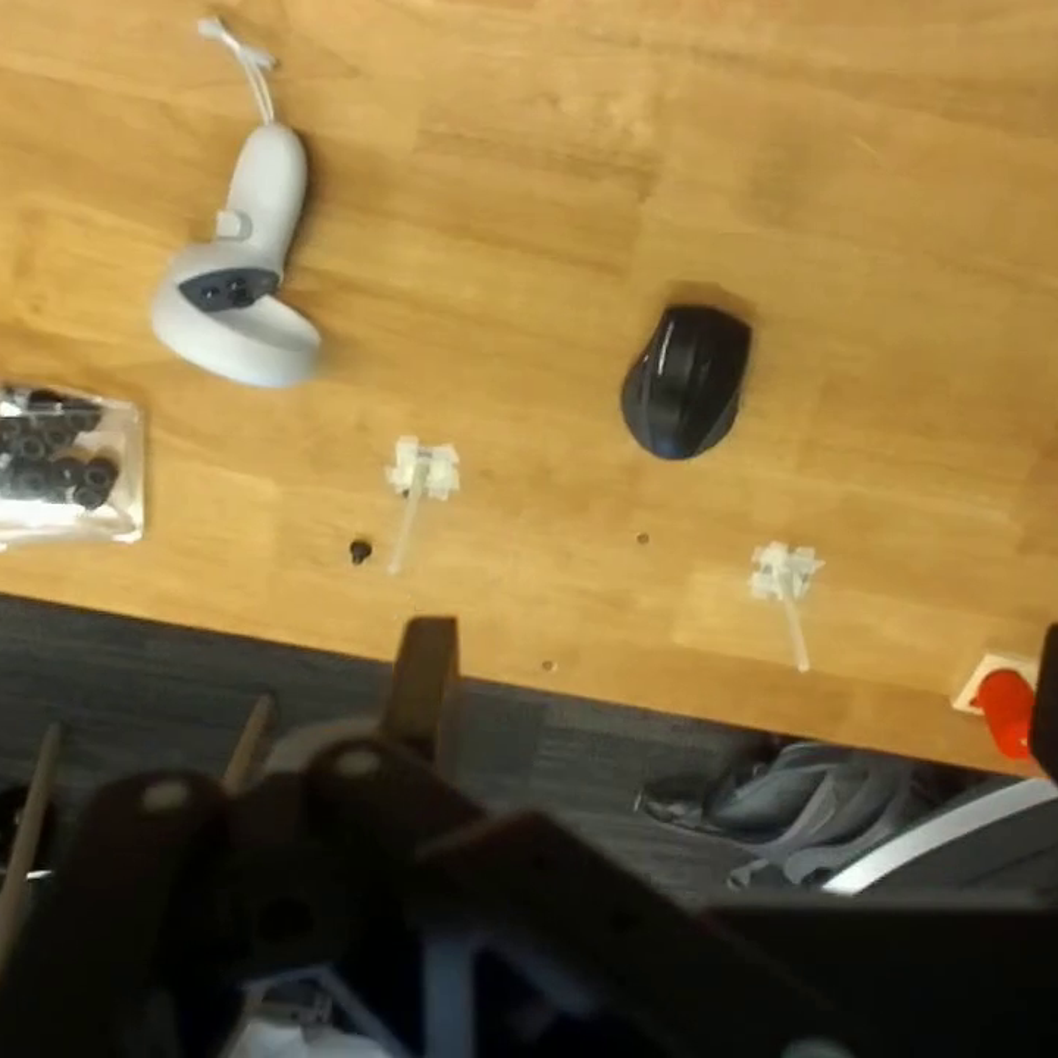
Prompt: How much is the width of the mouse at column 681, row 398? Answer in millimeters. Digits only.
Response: 68

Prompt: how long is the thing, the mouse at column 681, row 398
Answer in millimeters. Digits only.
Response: 96

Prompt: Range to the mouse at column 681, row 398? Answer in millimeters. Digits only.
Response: 643

